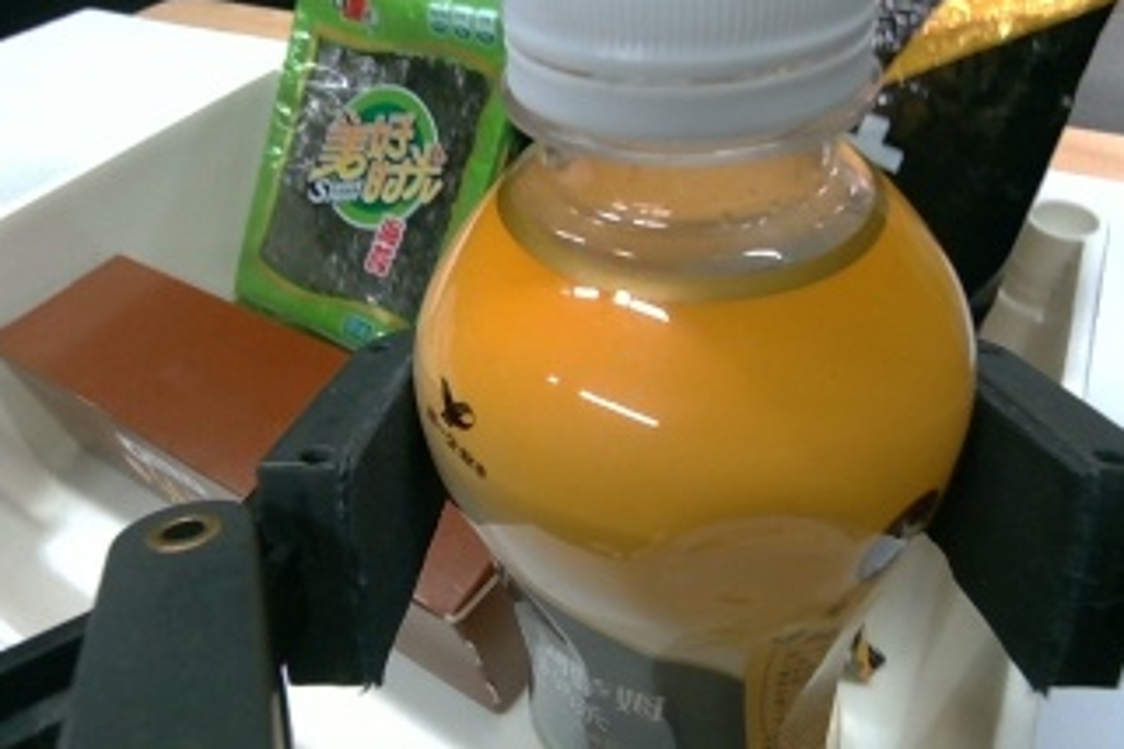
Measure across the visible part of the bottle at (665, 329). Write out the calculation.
Real size ≈ 5.6 cm
Edges: (418, 329), (971, 329)
Size in pixels = 971 - 418 = 553 px
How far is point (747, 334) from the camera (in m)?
0.064
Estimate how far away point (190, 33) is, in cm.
55.2
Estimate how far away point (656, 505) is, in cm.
6.3
